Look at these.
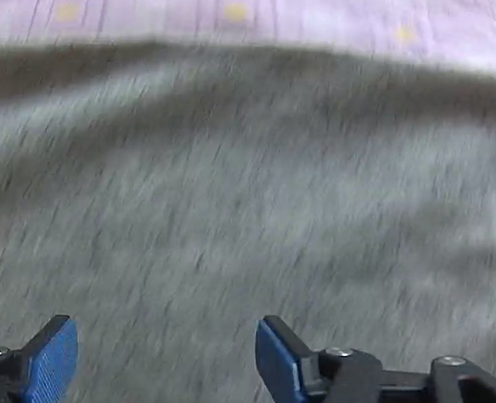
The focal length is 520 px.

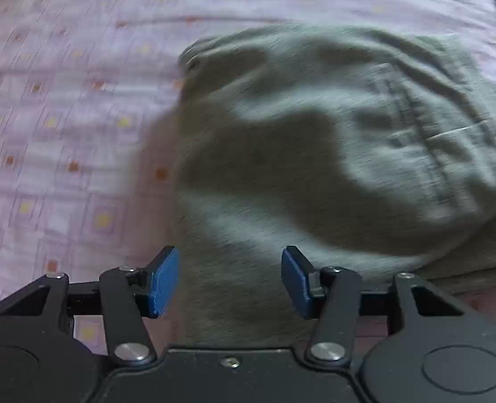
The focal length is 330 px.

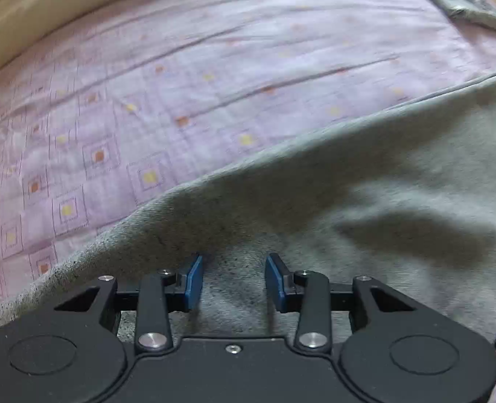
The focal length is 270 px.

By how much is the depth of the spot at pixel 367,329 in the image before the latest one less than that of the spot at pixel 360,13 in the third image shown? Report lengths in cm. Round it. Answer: 9 cm
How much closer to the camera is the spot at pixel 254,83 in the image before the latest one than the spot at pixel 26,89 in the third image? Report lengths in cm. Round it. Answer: 6 cm
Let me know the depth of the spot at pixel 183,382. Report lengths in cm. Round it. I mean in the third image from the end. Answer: 17 cm
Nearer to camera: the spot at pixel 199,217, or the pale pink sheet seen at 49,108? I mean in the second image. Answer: the spot at pixel 199,217
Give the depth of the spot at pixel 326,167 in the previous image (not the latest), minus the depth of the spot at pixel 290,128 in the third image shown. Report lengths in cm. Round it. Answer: -3 cm
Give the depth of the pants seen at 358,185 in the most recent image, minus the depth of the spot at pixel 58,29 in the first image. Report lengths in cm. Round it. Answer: -4 cm
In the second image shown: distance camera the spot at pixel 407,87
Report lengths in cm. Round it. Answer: 19 cm
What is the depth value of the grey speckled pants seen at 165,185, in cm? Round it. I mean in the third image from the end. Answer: 20 cm
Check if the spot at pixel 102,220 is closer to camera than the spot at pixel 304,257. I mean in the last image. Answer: no
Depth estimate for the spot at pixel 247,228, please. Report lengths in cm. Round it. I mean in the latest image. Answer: 16 cm
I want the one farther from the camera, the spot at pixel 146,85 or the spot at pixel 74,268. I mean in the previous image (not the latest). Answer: the spot at pixel 146,85
